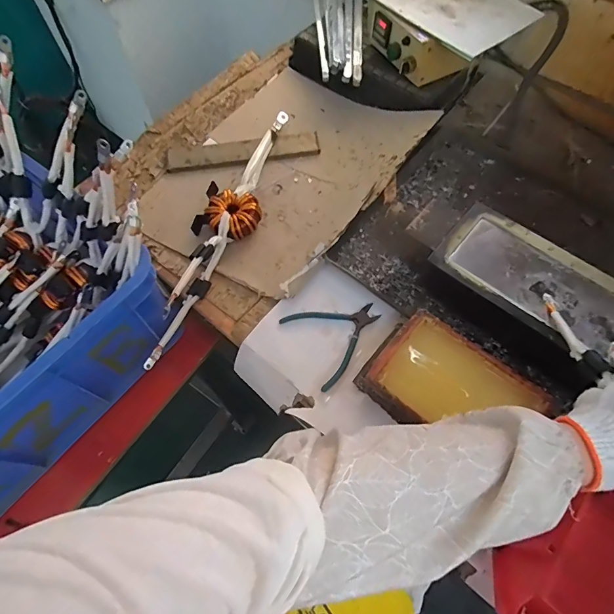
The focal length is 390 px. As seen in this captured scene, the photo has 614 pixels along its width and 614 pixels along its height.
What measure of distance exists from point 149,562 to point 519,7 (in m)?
1.030

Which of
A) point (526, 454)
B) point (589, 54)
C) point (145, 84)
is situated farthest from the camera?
point (145, 84)

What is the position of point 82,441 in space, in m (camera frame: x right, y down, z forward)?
(-0.346, 0.207, 0.606)

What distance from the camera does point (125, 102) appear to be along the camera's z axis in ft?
4.504

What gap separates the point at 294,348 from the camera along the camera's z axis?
0.593m

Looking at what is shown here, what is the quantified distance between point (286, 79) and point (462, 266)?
0.633m

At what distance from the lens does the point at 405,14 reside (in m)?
0.741

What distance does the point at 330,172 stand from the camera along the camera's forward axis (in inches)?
30.55

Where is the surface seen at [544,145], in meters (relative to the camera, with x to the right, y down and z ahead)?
(0.468, -0.318, 0.776)

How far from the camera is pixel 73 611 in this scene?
0.148 meters

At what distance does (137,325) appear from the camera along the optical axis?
58.3cm

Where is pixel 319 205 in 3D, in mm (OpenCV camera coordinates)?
(24, -190, 736)

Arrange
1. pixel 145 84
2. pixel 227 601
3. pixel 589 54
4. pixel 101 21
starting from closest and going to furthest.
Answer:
pixel 227 601
pixel 589 54
pixel 101 21
pixel 145 84

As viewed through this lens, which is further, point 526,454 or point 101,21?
point 101,21

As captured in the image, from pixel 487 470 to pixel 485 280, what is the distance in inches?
12.68

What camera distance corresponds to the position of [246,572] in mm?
201

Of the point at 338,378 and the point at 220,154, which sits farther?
the point at 220,154

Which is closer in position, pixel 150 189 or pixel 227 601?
pixel 227 601

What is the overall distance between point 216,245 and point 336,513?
52.1 centimetres

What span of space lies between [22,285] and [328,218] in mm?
505

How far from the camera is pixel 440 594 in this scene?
3.767 ft

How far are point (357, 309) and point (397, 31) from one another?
571 millimetres

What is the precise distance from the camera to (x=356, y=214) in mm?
670
